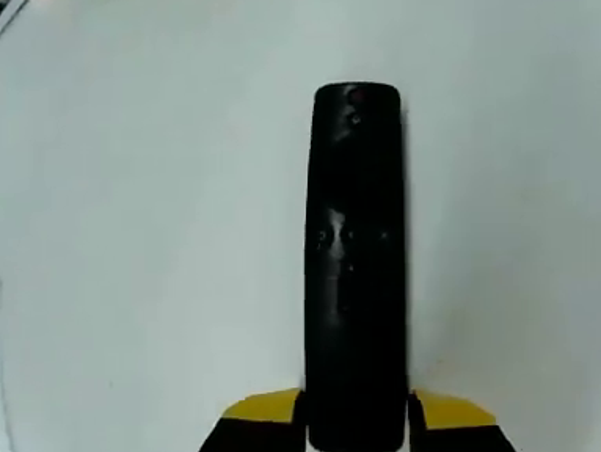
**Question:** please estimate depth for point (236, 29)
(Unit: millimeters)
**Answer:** The depth is 168 millimeters.

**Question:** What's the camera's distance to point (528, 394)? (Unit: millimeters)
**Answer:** Approximately 104 millimeters.

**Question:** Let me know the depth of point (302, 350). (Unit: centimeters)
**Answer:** Around 12.8 centimeters.

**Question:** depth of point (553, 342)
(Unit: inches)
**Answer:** It's about 4.2 inches away.

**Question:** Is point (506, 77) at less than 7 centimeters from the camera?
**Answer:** no

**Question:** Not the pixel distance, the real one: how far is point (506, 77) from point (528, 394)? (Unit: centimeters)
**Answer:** 15.4 centimeters

